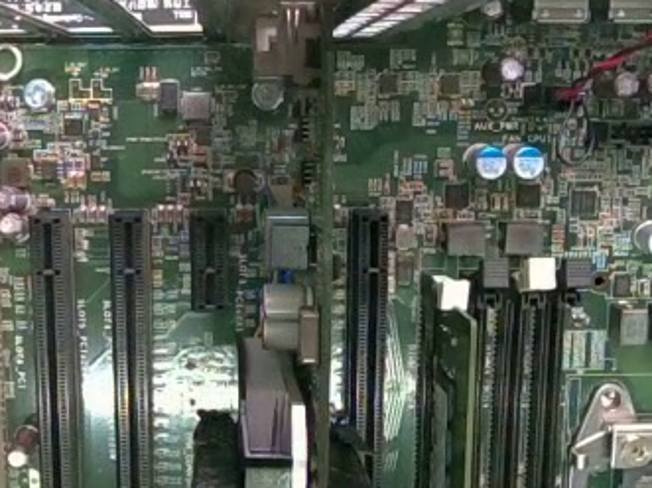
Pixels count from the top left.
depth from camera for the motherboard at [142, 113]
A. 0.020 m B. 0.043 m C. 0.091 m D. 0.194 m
D.

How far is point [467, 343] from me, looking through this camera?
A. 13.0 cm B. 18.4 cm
B.

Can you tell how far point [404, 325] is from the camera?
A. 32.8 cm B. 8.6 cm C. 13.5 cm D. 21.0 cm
D.

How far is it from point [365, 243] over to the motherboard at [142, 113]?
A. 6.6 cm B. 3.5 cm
A.

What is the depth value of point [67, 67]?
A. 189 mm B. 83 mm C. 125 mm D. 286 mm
A.

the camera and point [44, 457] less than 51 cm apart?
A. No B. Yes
B.

